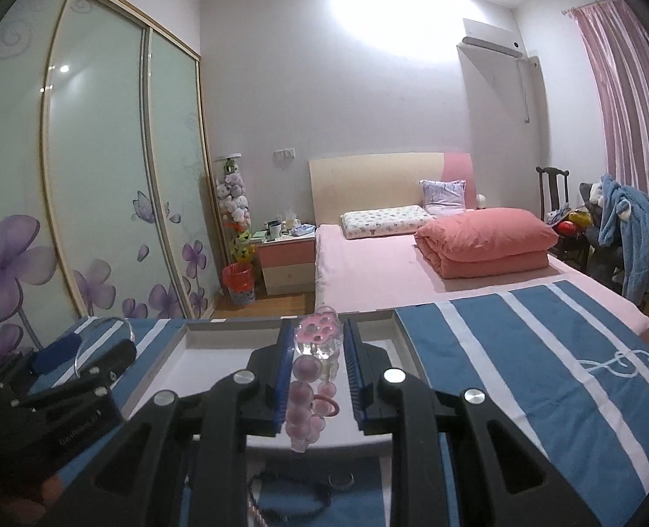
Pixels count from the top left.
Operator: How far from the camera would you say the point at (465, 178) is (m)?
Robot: ~2.077 m
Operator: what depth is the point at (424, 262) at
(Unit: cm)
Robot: ~135.7 cm
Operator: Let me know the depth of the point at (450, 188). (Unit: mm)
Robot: ~2030 mm
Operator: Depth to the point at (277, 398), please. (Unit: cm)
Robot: ~6.9 cm
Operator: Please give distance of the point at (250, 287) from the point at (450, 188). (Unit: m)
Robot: ~1.856 m
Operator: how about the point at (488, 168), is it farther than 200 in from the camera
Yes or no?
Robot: no
